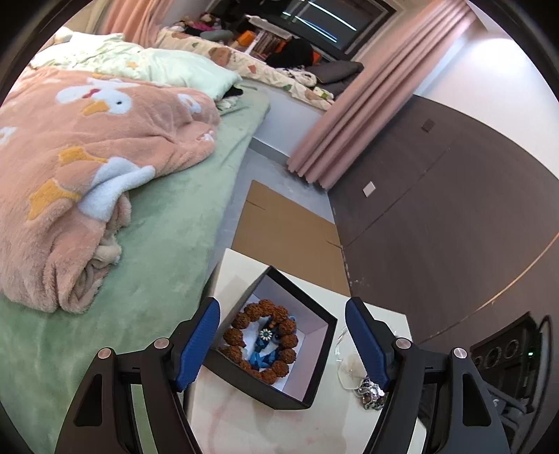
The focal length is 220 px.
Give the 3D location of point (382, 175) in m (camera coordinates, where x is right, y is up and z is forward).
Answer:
(0.661, 0.434, 1.241)

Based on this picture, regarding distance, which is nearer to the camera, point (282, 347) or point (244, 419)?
point (244, 419)

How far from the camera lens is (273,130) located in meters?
1.492

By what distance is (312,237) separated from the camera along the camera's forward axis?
1.261m

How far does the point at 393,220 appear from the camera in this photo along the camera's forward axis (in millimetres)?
1045

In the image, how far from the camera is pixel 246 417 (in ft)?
0.528

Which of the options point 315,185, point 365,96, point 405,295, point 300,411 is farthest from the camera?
point 315,185

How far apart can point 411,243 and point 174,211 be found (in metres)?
0.976

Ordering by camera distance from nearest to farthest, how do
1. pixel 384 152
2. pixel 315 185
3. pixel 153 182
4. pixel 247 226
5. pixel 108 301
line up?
pixel 108 301
pixel 153 182
pixel 247 226
pixel 384 152
pixel 315 185

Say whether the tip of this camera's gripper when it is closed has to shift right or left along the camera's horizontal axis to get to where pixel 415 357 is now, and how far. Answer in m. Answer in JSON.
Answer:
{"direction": "right", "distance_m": 0.050}

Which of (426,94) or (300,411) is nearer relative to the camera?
(300,411)

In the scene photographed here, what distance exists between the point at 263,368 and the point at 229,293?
98 mm

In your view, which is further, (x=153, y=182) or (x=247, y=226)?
(x=247, y=226)

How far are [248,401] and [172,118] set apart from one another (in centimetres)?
48.5

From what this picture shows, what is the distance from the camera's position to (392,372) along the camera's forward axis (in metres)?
0.060

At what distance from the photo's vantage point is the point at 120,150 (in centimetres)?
19.5

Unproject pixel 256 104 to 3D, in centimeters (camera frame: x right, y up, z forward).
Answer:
(-12.1, 69.5, 91.8)

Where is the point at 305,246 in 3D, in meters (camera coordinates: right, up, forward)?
(0.131, -0.021, 1.168)

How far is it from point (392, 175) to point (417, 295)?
76.5 cm

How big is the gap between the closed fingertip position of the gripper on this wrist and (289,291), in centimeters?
10.9

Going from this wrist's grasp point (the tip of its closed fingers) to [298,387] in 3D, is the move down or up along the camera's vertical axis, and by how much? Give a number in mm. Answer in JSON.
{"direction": "down", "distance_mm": 113}

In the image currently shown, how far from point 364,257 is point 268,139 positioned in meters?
1.134

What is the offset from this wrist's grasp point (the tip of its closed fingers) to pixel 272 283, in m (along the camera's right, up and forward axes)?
(-0.009, -0.011, 0.106)

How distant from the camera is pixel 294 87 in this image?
1237 mm

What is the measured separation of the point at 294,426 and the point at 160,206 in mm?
332

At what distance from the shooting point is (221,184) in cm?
39.0

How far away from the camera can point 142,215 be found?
0.241 metres
